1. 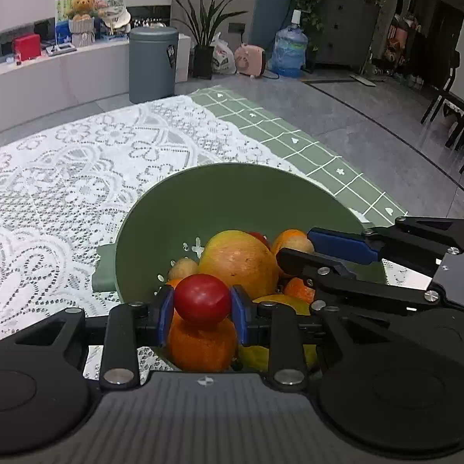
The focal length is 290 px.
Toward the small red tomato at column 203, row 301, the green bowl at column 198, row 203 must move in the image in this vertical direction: down.
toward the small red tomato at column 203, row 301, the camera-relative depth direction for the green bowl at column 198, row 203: closer
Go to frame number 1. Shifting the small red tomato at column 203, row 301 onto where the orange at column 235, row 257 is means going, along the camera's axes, 0.9 in to the right, 0.5 in up and 2.9 in forward.
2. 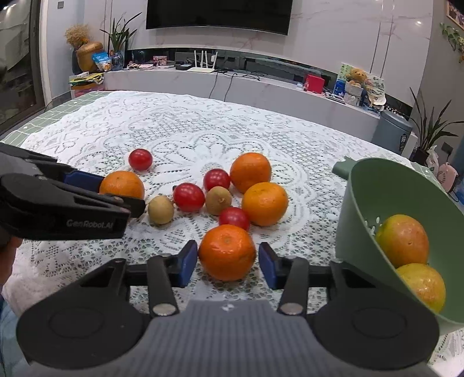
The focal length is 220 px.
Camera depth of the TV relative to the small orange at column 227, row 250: farther.
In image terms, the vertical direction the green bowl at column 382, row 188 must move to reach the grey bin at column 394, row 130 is up.
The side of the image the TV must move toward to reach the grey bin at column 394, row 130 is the right.
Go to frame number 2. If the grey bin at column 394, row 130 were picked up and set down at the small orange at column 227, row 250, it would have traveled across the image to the left.
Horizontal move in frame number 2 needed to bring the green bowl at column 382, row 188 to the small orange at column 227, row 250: left.
